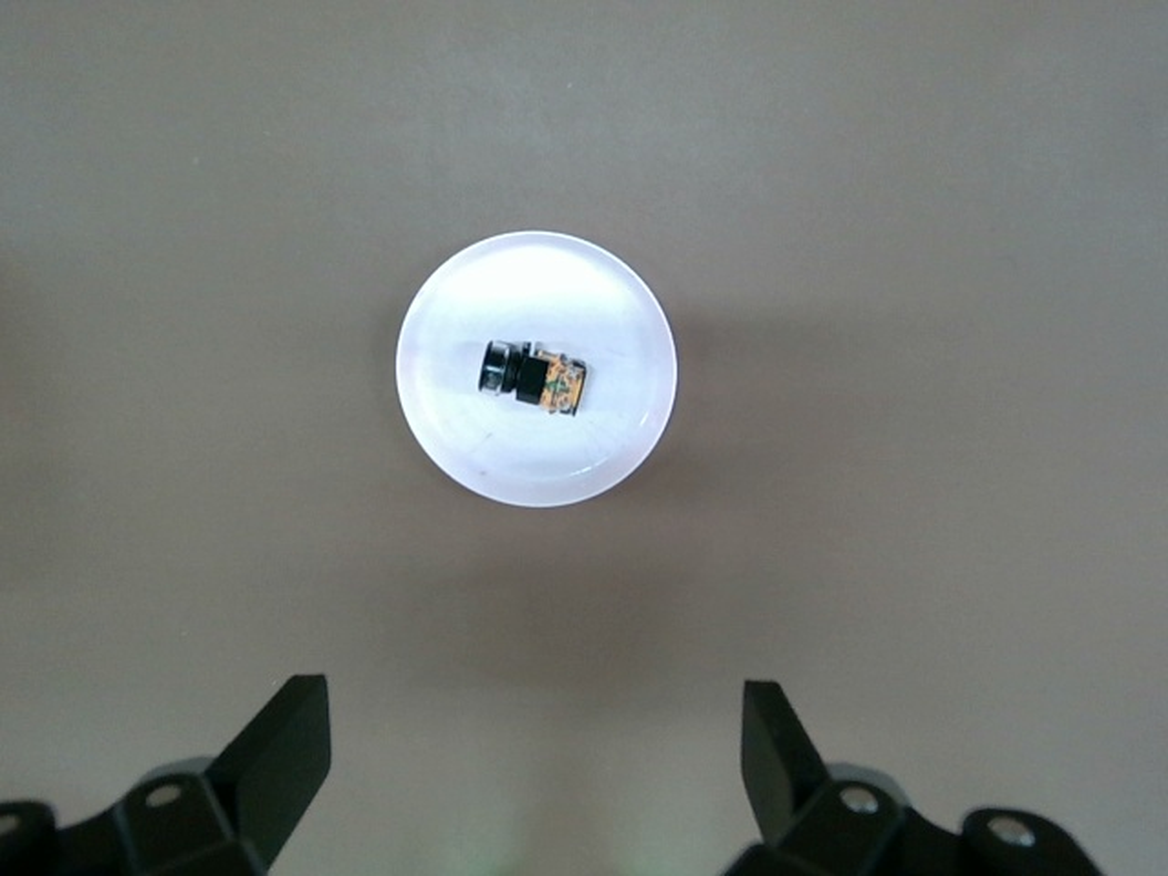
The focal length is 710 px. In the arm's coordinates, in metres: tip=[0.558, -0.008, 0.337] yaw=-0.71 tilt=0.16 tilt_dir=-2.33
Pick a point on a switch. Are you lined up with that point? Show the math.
Switch: at (533, 376)
Going straight down, the gripper lands at: (570, 404)
Gap right in the image ≈ -0.023 m
Gap up in the image ≈ 0.019 m
Image right, in the arm's axes = (cos(yaw), sin(yaw)) = (cos(-0.71), sin(-0.71)) = (0.758, -0.652)
Image up, in the arm's axes = (-sin(yaw), cos(yaw)) = (0.652, 0.758)
Move = gap right × image right + gap up × image up = -0.023 × (0.758, -0.652) + 0.019 × (0.652, 0.758) = (-0.005, 0.029) m
New position = tip + move = (0.558, -0.008) + (-0.005, 0.029) = (0.553, 0.021) m
Distance to move = √((-0.005)² + 0.029²) = 0.029 m
Lined up (within 0.02 m)? 0.029 ≥ 0.02, so no
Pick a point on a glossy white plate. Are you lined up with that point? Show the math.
Glossy white plate: at (603, 457)
Going straight down, the gripper lands at: (570, 404)
Gap right in the image ≈ 0.022 m
Gap up in the image ≈ -0.043 m
Image right, in the arm's axes = (cos(yaw), sin(yaw)) = (cos(-0.71), sin(-0.71)) = (0.758, -0.652)
Image up, in the arm's axes = (-sin(yaw), cos(yaw)) = (0.652, 0.758)
Move = gap right × image right + gap up × image up = 0.022 × (0.758, -0.652) + (-0.043) × (0.652, 0.758) = (-0.011, -0.047) m
New position = tip + move = (0.558, -0.008) + (-0.011, -0.047) = (0.547, -0.055) m
Distance to move = √((-0.011)² + (-0.047)²) = 0.048 m
Lined up (within 0.02 m)? 0.048 ≥ 0.02, so no
